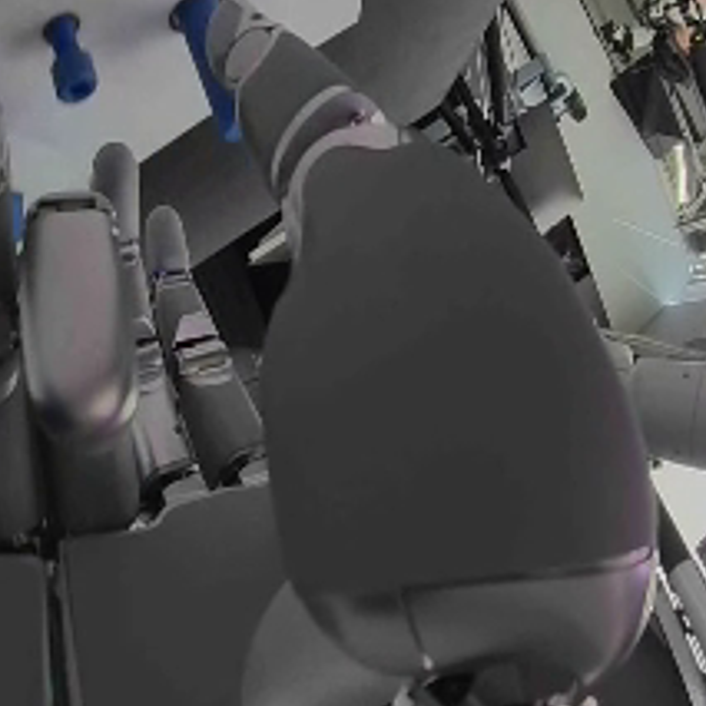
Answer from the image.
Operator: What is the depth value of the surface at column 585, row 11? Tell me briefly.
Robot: Somewhere near 2.535 meters.
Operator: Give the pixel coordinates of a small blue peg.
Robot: column 193, row 31
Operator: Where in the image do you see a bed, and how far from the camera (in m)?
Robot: I don't see any bed in this image.
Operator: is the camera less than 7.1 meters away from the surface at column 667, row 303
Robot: yes
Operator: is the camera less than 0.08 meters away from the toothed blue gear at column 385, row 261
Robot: I can't find the toothed blue gear in this picture.
